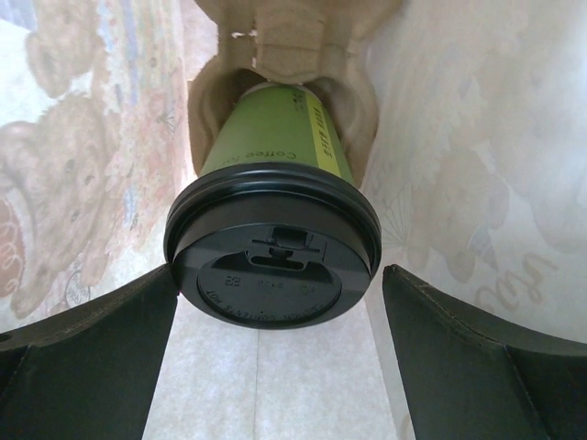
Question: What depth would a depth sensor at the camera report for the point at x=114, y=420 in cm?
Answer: 9.5 centimeters

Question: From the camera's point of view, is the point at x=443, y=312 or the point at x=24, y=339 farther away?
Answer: the point at x=443, y=312

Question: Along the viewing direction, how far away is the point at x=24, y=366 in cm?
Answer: 6.4 centimeters

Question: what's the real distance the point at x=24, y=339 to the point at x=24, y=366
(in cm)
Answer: 1.0 centimeters

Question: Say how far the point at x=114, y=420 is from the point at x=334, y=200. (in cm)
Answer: 9.3 centimeters

